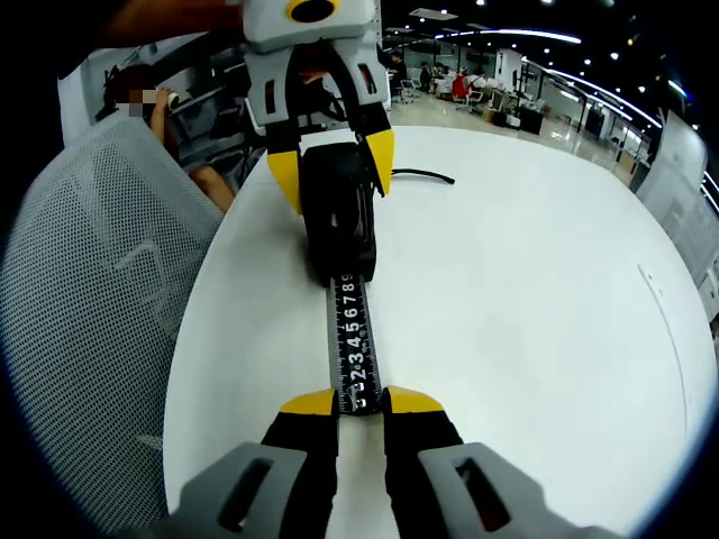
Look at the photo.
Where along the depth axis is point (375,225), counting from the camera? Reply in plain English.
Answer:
Looks like 21.7 centimeters.
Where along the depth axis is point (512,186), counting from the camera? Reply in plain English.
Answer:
Looks like 27.0 centimeters.
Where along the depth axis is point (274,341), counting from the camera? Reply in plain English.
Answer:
Looks like 14.8 centimeters.
